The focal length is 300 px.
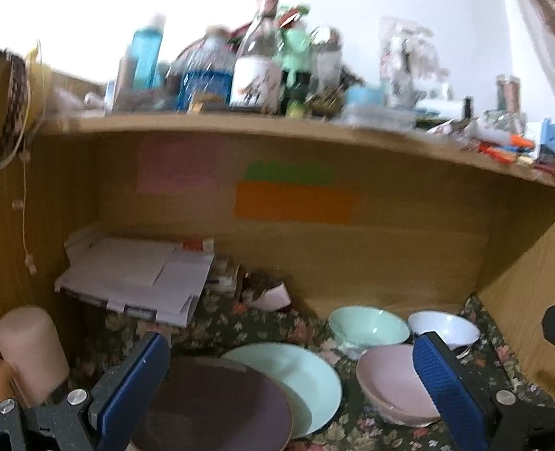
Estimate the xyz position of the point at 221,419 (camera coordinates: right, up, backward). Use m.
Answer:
(-0.070, -0.226, -0.287)

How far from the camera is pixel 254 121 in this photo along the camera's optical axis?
0.252 meters

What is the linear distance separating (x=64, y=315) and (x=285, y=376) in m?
0.343

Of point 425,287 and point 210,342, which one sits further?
point 425,287

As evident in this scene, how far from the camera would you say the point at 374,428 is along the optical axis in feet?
0.941

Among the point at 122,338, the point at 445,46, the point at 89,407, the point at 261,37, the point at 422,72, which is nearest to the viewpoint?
the point at 89,407

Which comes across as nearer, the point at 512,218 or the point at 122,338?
the point at 122,338

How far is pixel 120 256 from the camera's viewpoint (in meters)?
0.399

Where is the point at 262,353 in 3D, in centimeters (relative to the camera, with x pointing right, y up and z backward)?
(-2.5, -19.7, -42.1)

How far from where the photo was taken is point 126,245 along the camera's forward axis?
0.430 m

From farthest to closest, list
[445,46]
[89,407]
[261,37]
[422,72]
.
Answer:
[445,46], [422,72], [261,37], [89,407]

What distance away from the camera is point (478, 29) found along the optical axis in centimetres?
41.8

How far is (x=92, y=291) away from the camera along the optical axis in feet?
1.058

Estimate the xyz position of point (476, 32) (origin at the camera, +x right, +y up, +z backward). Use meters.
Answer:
(0.415, 0.431, -0.420)

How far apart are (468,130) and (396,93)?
5.64 inches

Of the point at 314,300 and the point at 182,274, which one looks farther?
the point at 314,300

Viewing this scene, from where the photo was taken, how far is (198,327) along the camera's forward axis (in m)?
0.380

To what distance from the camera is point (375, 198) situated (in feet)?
1.628

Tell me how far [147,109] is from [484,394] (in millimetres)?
363

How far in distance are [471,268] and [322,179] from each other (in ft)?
1.259

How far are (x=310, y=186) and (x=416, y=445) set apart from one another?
41.9cm

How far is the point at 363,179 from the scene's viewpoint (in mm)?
487

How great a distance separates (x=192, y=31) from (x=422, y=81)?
402mm
